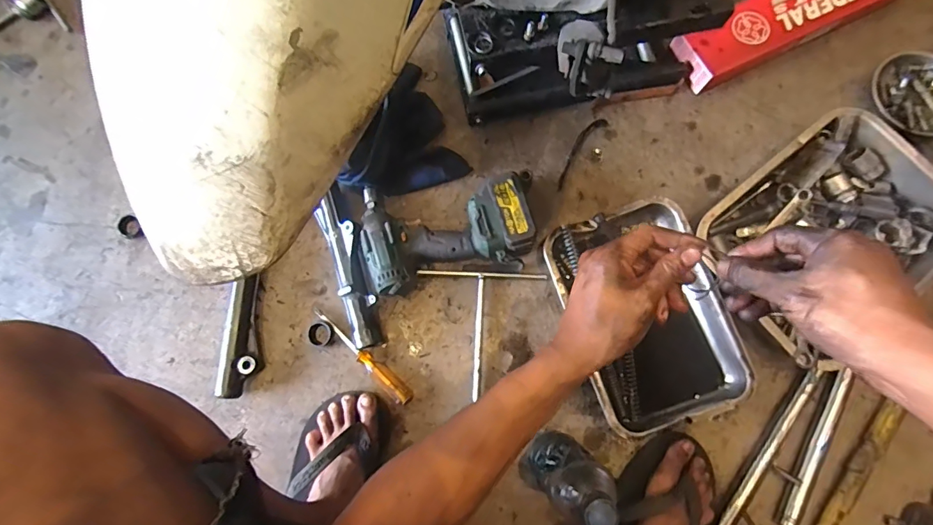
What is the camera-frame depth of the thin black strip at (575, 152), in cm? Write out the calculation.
Opposite edges: (607, 120), (556, 189)
Actual size parallel to the image plane ≈ 13.6 cm
Size in the image = √((607 - 556)² + (189 - 120)²) = 86 px
Focal length ≈ 450 px
Distance from the camera = focal length · actual size / size in the image = 450 · 13.6 / 86 = 71.2 cm
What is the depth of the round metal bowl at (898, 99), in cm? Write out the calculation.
Opposite edges: (910, 51), (910, 134)
Actual size parallel to the image plane ≈ 13.4 cm
Size in the image = 134 - 51 = 83 px
Distance from the camera = focal length · actual size / size in the image = 450 · 13.4 / 83 = 72.7 cm
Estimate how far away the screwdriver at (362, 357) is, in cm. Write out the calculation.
Opposite edges: (315, 307), (409, 402)
Actual size parallel to the image plane ≈ 19.1 cm
Size in the image = √((409 - 315)² + (402 - 307)²) = 134 px
Distance from the camera = focal length · actual size / size in the image = 450 · 19.1 / 134 = 64.1 cm
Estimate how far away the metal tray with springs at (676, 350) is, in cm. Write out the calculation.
Opposite edges: (597, 214), (678, 423)
Actual size parallel to the image plane ≈ 31.8 cm
Size in the image = √((678 - 597)² + (423 - 214)²) = 224 px
Distance from the camera = focal length · actual size / size in the image = 450 · 31.8 / 224 = 63.9 cm
